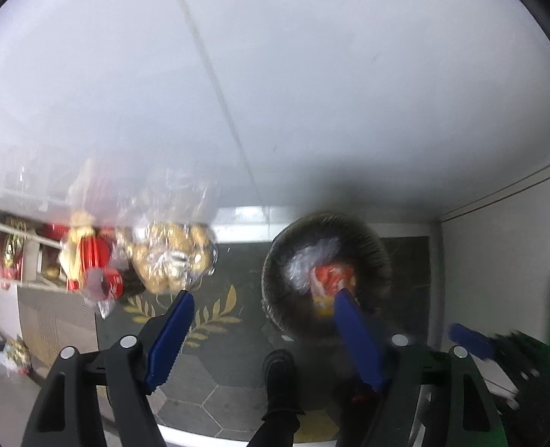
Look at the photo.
Prompt: So how far away from us is the surface at <101, 70> in this picture?
Response: ~11.9cm

Prompt: So how far away from us is the surface at <205, 59> in this picture?
Response: ~14.0cm

Prompt: So how far away from us is the surface at <158, 300> in this picture?
Response: ~73.3cm

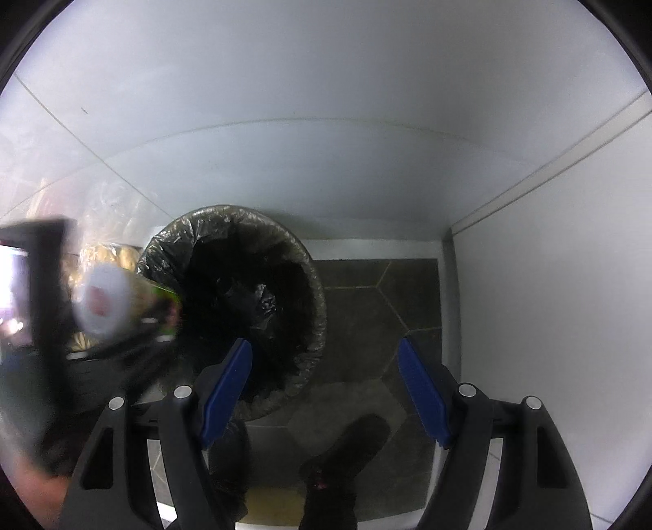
Prompt: So how far away from us is the surface at <312, 314> in this picture?
Response: ~29.1cm

Prompt: So how far away from us is the surface at <401, 392> in this picture?
Response: ~55.4cm

Prompt: So how far away from us is the surface at <221, 240> in this picture?
Response: ~31.9cm

